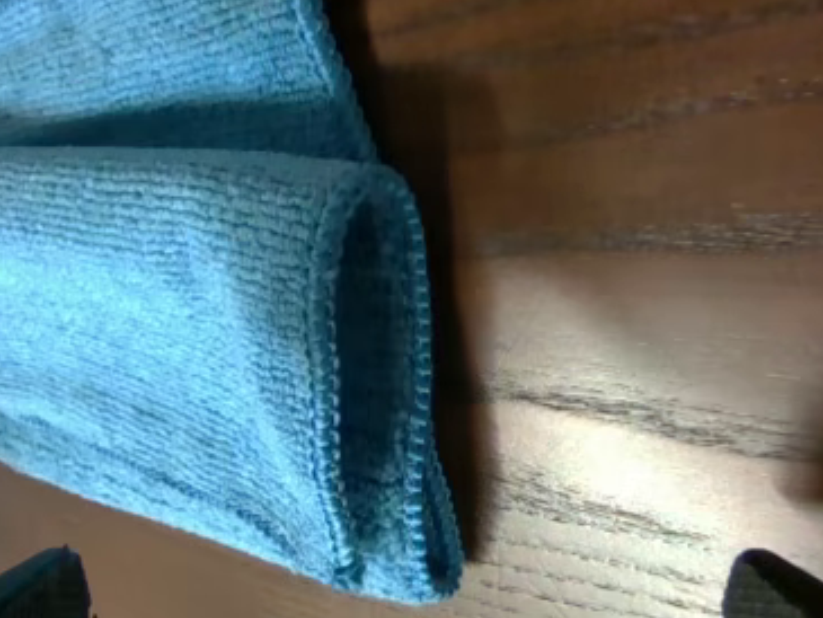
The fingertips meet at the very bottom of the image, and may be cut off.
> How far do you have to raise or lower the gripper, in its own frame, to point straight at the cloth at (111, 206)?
up 0.038m
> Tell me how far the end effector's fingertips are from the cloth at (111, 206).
0.086m
